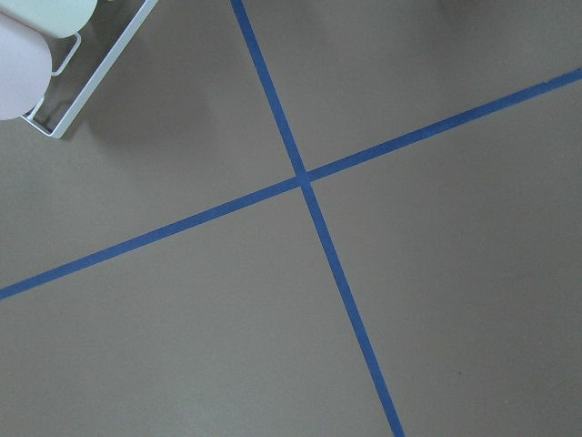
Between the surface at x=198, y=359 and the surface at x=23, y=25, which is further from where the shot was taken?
It would be the surface at x=198, y=359.
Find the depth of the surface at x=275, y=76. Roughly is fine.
39 centimeters or so.
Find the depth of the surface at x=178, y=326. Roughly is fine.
The camera is 40 centimeters from the surface at x=178, y=326.
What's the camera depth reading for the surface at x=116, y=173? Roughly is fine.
40 centimeters.
